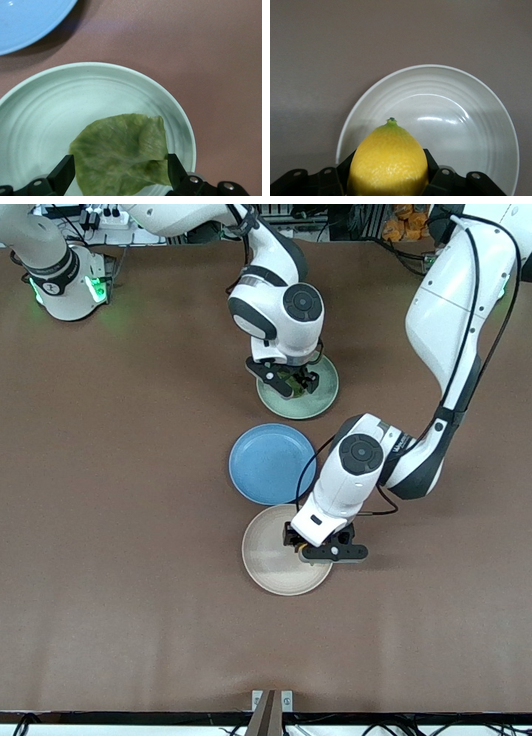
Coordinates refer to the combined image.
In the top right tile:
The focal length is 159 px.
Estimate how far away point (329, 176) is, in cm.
9.8
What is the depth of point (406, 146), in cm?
11.6
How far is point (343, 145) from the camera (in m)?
0.150
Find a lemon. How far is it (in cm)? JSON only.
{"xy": [388, 161], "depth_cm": 10.4}
